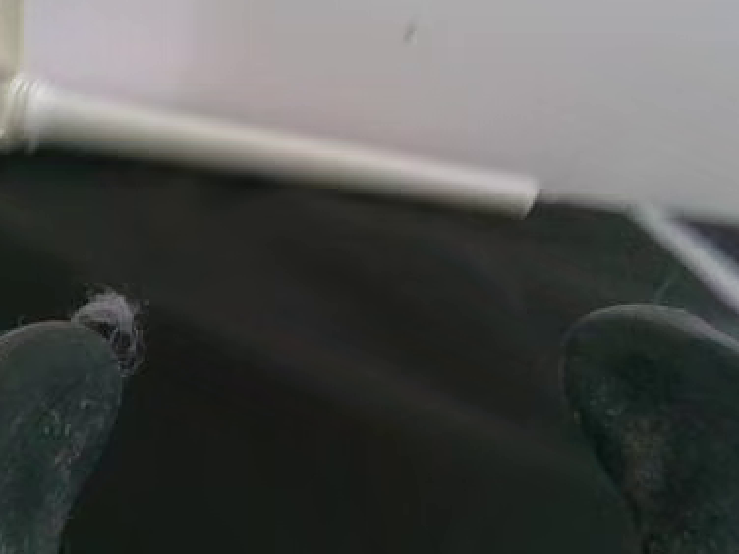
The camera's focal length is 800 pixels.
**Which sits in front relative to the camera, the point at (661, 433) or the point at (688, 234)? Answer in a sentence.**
Measured from the camera, the closer of the point at (661, 433) and the point at (688, 234) is the point at (661, 433).

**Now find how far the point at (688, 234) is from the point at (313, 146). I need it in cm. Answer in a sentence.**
The distance separating the point at (313, 146) and the point at (688, 234) is roughly 29.6 cm.

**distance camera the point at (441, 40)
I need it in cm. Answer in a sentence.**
From the viewpoint of this photo, the point at (441, 40) is 55.7 cm away.

